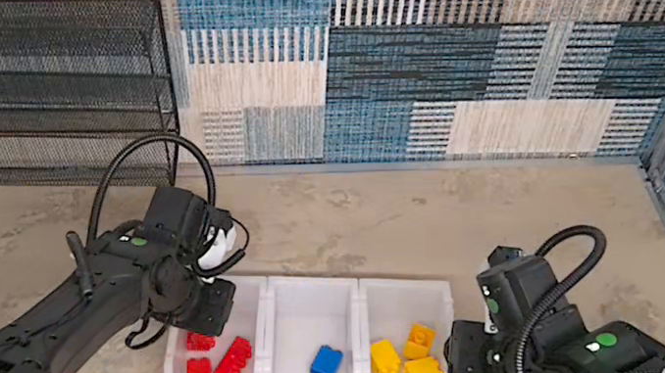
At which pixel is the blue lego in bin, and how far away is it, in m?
(326, 363), 0.995 m
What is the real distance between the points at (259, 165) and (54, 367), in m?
0.769
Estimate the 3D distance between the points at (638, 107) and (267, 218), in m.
0.618
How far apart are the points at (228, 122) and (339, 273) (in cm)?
31.5
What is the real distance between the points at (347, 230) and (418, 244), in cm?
11.0
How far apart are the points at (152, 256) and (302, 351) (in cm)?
37.6
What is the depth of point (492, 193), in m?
1.203
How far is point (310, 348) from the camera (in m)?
1.001
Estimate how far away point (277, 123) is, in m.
1.204
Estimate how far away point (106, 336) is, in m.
0.635
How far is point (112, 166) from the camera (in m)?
0.811
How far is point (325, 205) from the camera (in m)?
1.185
